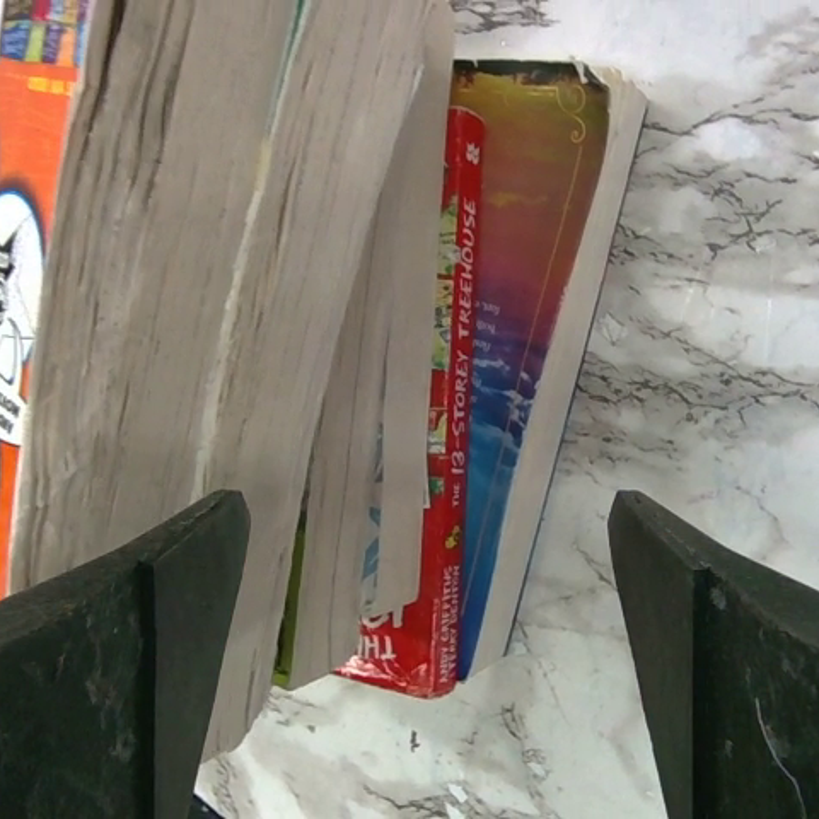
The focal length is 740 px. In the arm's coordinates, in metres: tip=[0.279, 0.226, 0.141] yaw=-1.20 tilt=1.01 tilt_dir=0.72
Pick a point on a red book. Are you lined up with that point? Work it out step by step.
Red book: pixel (405, 661)
Going straight down, the gripper lands at: (611, 477)
Gap right in the picture ≈ -0.059 m
Gap up in the picture ≈ -0.061 m
Picture right, in the arm's axes = (cos(yaw), sin(yaw)) = (cos(-1.20), sin(-1.20)) = (0.362, -0.932)
Picture up, in the arm's axes = (-sin(yaw), cos(yaw)) = (0.932, 0.362)
Move = gap right · picture right + gap up · picture up = -0.059 · (0.362, -0.932) + (-0.061) · (0.932, 0.362) = (-0.078, 0.033) m
Target = tip + move = (0.279, 0.226) + (-0.078, 0.033) = (0.201, 0.259) m
Distance to move = √((-0.078)² + 0.033²) = 0.085 m
Lined up (within 0.02 m)? 0.085 ≥ 0.02, so no
